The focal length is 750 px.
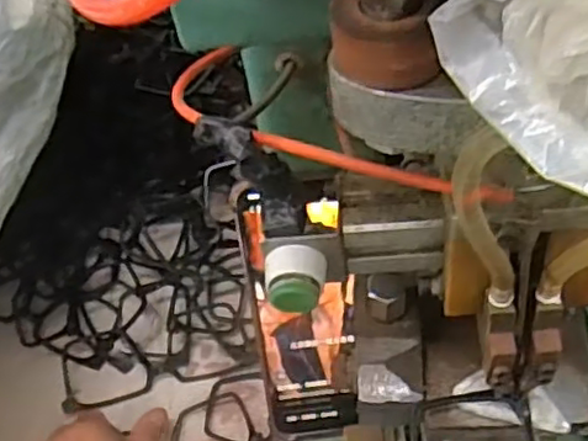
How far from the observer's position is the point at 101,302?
0.616 meters

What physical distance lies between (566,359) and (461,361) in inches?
1.99

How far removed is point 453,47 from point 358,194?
10.6 centimetres

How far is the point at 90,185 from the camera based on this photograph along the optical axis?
0.610 meters

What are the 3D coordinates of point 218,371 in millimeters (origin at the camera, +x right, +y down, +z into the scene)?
(-56, 114, 561)

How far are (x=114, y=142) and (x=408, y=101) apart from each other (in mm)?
433

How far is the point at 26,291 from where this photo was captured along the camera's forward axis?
1.985 ft

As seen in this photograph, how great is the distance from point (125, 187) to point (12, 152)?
0.163 metres

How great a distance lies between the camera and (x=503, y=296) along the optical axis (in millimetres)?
275

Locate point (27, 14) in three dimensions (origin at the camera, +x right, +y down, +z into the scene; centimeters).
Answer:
(-15.0, -11.6, 45.7)

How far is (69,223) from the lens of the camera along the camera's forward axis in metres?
0.613

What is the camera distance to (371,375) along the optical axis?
1.072ft

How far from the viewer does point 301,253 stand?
0.920 ft

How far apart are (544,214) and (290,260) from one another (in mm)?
92

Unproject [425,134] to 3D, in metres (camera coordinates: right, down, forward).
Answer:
(0.040, -0.025, 0.223)

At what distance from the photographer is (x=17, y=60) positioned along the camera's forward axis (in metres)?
0.450

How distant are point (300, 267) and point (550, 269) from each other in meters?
0.092

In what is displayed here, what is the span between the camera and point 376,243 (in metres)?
0.283
